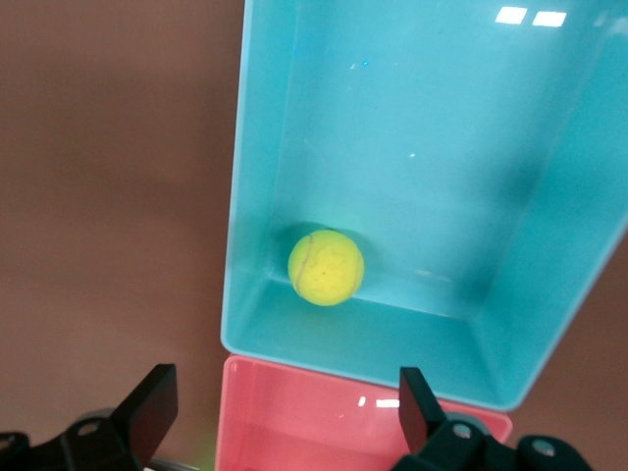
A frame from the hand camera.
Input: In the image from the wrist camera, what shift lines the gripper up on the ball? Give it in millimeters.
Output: It needs 21 millimeters right and 17 millimeters up.
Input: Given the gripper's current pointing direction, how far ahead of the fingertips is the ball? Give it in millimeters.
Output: Approx. 147 millimeters.
